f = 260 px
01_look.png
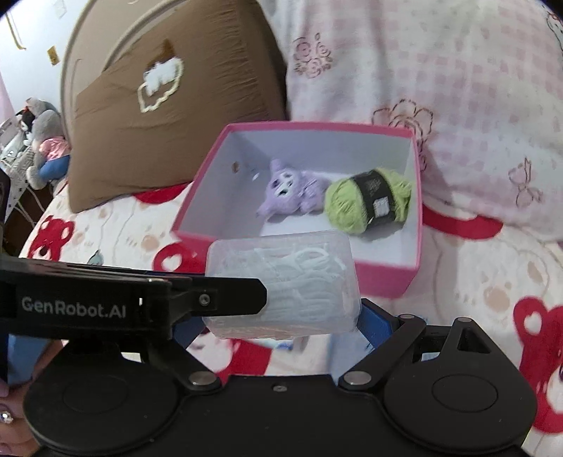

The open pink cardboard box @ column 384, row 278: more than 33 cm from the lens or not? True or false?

False

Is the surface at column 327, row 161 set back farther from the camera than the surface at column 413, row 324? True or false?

True

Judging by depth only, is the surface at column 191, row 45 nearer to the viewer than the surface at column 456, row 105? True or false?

False

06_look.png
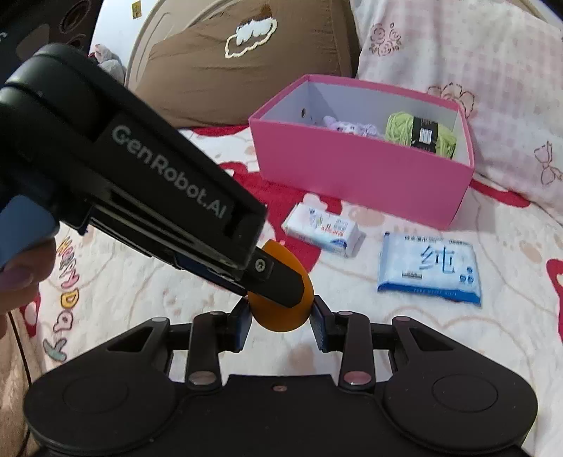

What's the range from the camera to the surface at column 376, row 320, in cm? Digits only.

23.7

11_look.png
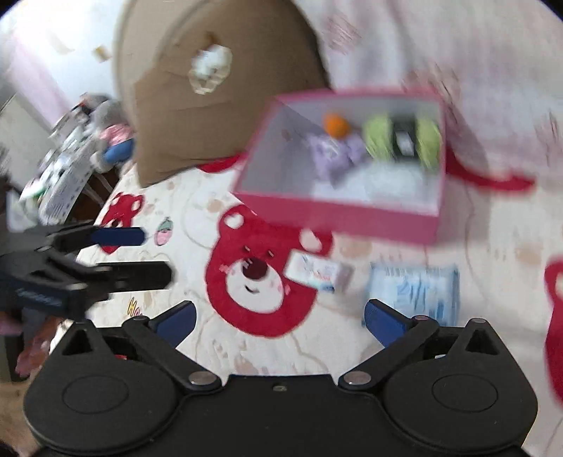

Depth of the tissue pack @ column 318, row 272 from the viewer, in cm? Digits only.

36.5

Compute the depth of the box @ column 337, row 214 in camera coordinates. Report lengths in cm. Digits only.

32.1

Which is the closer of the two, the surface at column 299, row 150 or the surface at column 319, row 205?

surface at column 319, row 205

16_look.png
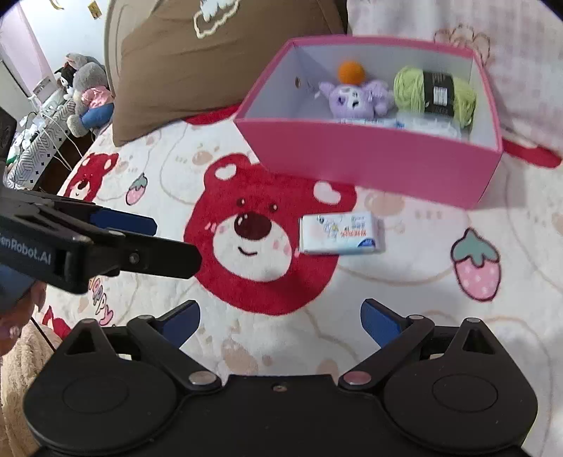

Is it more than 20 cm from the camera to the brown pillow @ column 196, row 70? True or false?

True

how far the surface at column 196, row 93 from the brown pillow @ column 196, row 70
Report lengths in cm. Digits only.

5.0

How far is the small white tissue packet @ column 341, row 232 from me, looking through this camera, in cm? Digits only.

27.6

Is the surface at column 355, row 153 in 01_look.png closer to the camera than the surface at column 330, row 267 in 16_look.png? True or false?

False

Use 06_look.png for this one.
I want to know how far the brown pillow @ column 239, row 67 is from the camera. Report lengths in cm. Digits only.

46.5

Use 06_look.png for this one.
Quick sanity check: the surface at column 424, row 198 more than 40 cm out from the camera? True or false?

False

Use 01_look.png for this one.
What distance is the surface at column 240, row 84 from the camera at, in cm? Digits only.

36.4

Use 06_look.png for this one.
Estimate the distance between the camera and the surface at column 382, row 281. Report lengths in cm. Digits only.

25.6

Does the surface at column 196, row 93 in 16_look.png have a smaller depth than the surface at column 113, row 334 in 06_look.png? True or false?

False

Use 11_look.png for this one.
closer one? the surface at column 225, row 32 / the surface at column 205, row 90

surface at column 225, row 32

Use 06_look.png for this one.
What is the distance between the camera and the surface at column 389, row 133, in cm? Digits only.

36.5

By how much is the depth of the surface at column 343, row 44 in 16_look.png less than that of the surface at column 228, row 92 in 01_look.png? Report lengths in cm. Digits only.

6.9

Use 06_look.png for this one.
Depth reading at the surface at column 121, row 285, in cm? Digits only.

28.6

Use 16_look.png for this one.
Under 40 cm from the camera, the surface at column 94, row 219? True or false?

True

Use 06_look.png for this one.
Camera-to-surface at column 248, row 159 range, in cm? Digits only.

44.5

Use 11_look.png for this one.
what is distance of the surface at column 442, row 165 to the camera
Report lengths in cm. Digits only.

24.7

